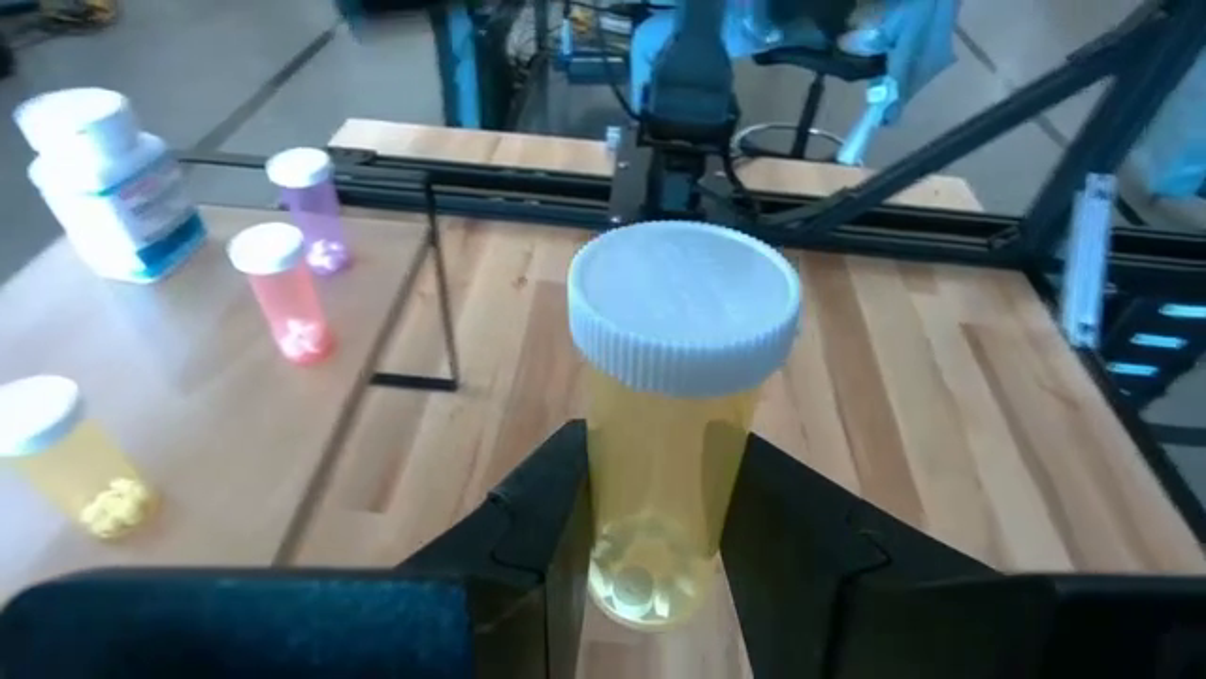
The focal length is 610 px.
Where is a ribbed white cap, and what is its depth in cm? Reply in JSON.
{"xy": [298, 166], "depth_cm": 29.4}
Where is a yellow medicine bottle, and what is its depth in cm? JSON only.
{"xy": [57, 446], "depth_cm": 18.5}
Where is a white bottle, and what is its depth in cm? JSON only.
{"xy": [106, 178], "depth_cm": 27.7}
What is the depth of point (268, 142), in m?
2.329
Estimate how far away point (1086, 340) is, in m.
0.541
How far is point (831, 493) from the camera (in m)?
0.077
